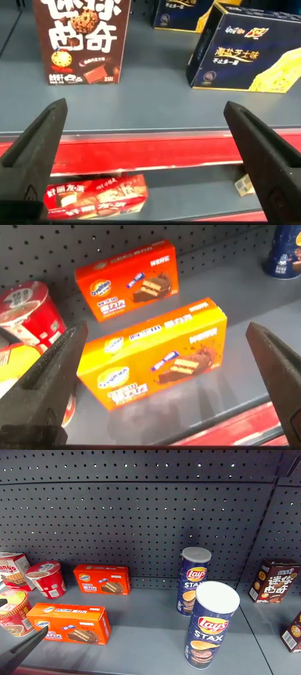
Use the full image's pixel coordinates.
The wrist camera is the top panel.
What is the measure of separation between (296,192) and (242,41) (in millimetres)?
228

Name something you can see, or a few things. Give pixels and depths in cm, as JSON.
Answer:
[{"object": "brown box", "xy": [80, 40], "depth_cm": 21.1}]

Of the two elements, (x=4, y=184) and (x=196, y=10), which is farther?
(x=196, y=10)

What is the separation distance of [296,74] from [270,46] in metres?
0.082

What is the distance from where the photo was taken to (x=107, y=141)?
0.212 metres

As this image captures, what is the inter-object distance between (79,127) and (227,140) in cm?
17.7

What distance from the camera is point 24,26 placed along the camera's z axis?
318 millimetres

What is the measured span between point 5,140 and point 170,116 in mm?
177

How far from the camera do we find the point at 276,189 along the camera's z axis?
8.2 cm

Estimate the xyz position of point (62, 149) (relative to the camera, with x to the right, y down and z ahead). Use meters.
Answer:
(-0.089, 0.037, 0.200)

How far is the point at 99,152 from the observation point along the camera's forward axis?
214 millimetres

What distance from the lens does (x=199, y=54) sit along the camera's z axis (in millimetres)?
278

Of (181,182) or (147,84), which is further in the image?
(181,182)

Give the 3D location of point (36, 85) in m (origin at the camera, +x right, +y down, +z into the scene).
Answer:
(-0.137, -0.033, 0.236)

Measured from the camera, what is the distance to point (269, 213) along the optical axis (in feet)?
0.281

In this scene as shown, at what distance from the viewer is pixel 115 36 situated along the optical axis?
223 mm

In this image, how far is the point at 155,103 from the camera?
0.261 meters

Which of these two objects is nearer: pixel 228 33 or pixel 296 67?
pixel 228 33
